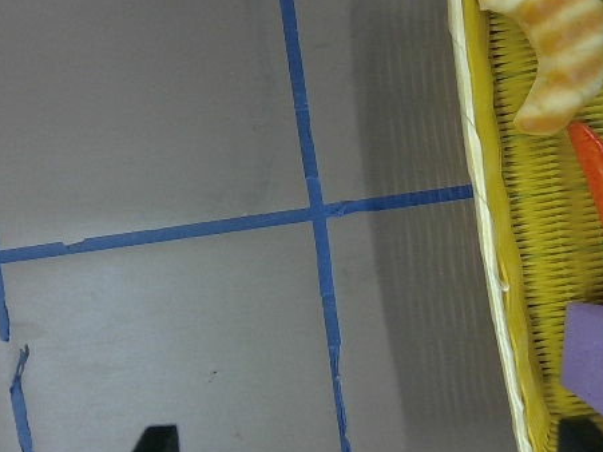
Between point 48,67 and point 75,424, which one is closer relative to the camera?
point 48,67

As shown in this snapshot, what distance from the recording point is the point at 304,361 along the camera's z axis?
468 millimetres

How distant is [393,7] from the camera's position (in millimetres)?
436

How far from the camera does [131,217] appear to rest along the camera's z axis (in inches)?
18.11

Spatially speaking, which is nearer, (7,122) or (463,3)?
(463,3)

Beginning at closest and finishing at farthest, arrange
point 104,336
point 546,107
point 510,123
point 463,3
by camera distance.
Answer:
point 463,3 < point 546,107 < point 510,123 < point 104,336

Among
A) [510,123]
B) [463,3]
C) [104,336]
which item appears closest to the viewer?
[463,3]

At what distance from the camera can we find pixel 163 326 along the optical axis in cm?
46.9

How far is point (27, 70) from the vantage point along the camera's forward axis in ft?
1.476

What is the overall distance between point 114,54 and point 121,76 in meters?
0.017

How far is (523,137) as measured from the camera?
0.437 m

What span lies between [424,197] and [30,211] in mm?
290

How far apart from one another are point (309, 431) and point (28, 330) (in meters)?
0.224

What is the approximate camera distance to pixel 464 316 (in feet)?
1.510

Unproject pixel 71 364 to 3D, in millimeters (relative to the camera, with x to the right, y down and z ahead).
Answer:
(-173, 104, 475)

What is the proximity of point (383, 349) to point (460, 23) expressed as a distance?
237 millimetres

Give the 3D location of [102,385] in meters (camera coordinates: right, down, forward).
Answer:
(-0.151, 0.121, 0.476)

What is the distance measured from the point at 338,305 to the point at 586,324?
0.564 feet

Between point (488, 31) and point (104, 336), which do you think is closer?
point (488, 31)

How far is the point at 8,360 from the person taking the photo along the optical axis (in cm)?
47.6

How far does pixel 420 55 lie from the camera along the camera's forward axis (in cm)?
43.9

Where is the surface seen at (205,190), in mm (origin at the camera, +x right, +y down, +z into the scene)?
(-70, -26, 456)

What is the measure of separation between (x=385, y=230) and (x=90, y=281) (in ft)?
0.730
